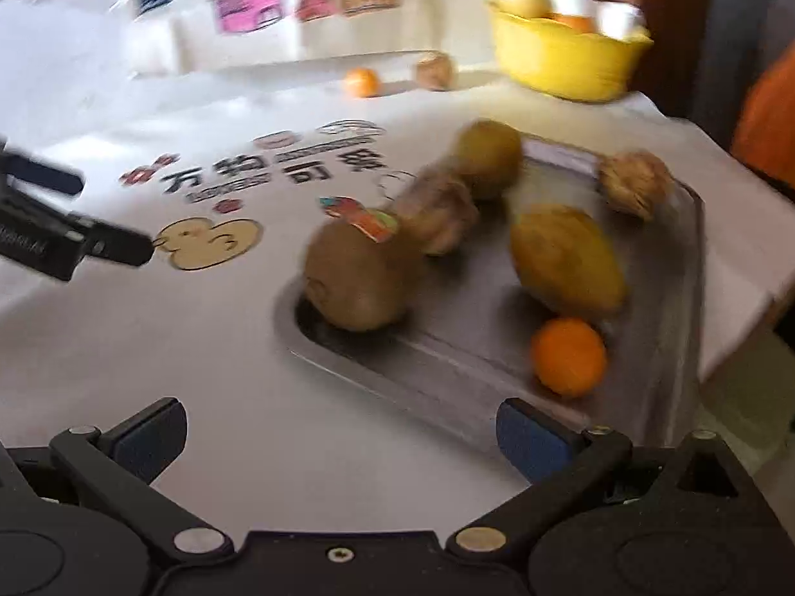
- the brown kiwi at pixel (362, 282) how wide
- 5.4 centimeters wide.
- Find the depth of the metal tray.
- It's roughly 22.2 centimeters from the lens.
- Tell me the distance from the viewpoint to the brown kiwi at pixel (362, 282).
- The depth is 21.1 centimeters.
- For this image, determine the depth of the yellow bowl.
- It's roughly 44.1 centimeters from the lens.
